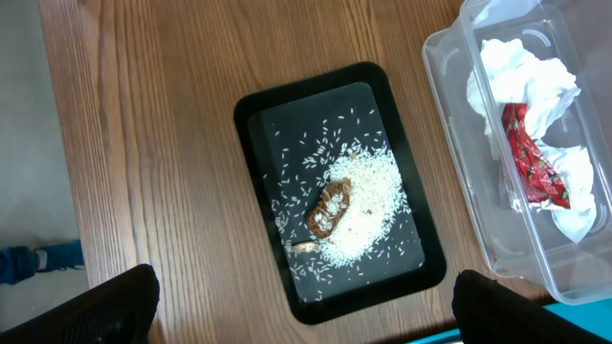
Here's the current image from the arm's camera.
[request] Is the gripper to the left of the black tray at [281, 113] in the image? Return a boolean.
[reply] False
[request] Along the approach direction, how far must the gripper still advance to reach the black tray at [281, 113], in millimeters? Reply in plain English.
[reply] Moving straight along its axis, the tool tip reaches the level of the black tray at [281, 113] after 319 mm.
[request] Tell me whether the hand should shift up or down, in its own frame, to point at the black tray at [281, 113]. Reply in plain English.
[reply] In the tool frame, the vertical direction toward the black tray at [281, 113] is down.
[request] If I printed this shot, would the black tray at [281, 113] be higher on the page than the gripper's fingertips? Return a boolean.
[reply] True.
